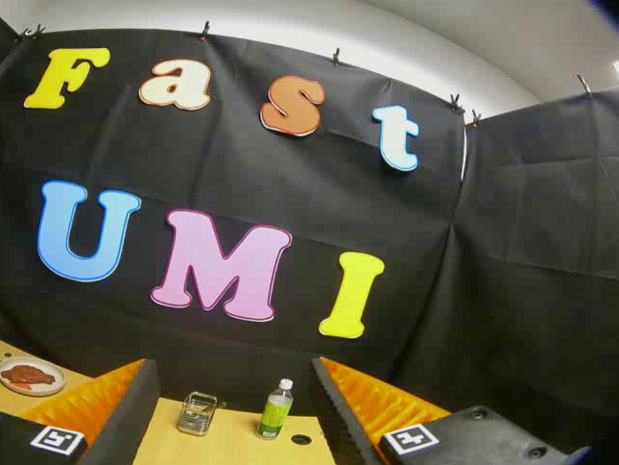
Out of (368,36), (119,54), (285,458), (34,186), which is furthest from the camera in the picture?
(368,36)

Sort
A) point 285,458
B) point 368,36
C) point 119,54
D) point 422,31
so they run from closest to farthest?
point 285,458 < point 119,54 < point 368,36 < point 422,31

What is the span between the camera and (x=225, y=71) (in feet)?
2.772

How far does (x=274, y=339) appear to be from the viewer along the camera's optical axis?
83.5 centimetres

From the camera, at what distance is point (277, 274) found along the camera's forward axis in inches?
33.28

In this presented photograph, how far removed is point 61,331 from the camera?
66.6 cm

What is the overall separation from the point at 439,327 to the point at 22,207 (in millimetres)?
1380

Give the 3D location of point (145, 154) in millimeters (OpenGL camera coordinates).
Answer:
(-448, 257, -768)

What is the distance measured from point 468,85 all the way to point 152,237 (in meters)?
1.532

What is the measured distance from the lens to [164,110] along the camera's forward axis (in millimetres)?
789

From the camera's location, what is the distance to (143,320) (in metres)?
0.740

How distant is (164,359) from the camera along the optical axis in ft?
2.452

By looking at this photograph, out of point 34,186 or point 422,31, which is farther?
point 422,31

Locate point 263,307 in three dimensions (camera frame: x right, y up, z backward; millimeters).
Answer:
(-120, -236, -829)

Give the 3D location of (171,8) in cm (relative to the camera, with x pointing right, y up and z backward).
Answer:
(-48.8, 107.3, -87.8)

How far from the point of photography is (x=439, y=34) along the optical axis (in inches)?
49.90

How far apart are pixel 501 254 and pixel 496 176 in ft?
0.941

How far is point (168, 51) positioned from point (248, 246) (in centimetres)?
79.0

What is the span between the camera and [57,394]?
488 millimetres

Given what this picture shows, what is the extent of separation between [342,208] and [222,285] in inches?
16.43

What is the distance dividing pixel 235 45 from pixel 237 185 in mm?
576

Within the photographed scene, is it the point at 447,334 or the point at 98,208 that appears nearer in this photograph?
the point at 98,208
